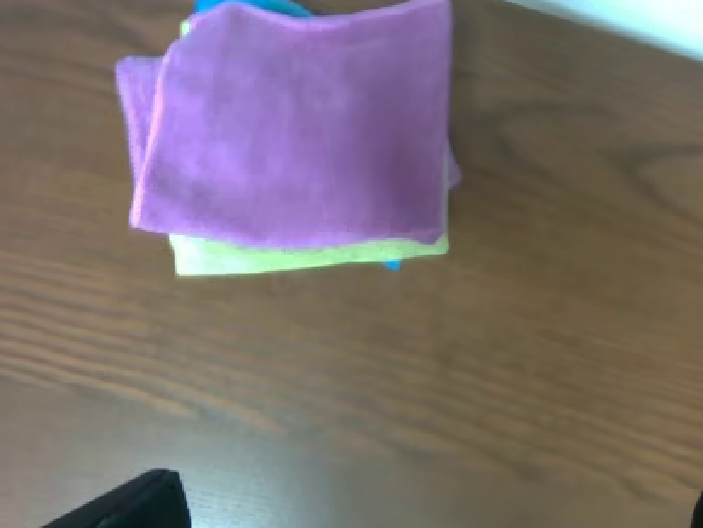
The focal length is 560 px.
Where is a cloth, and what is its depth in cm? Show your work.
Position in the image: (297, 167)
Edges: (152, 123), (445, 123)
Span in the image = 445 − 152 = 293 px
Real span ≈ 15.6 cm
Distance = focal length × real span / span in the image = 560 × 15.6 / 293 = 29.8 cm
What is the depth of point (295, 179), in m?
0.298
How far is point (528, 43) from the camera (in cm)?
42.7
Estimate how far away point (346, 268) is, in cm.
38.7
